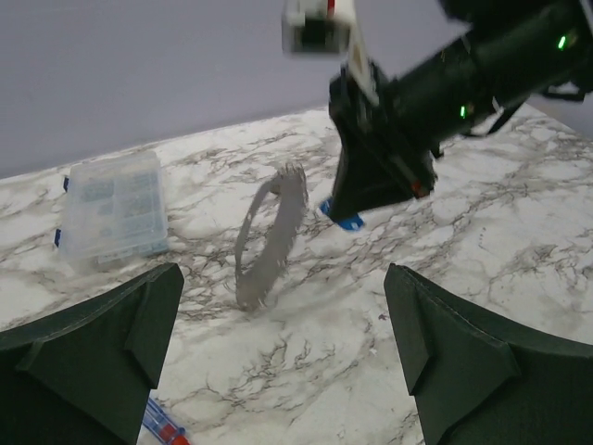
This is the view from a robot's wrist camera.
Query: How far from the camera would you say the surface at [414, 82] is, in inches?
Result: Close to 9.2 in.
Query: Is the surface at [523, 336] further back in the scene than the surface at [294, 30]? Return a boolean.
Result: false
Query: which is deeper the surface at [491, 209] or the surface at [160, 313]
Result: The surface at [491, 209] is the farther one.
